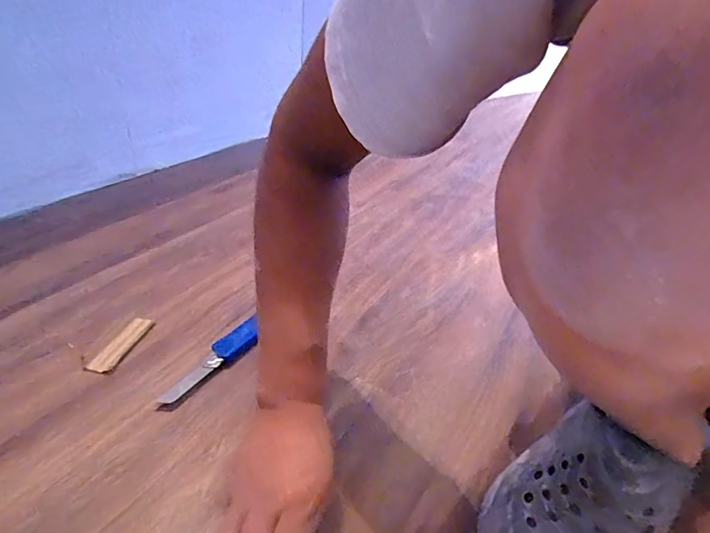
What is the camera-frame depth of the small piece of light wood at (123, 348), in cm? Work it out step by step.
Edge pixels: (93, 372), (148, 318)
Physical size across the line of sight ≈ 9.6 cm
Size in the image = √((148 - 93)² + (372 - 318)²) = 77 px
Focal length ≈ 450 px
Depth = focal length × physical size / size in the image = 450 × 9.6 / 77 = 56.1 cm
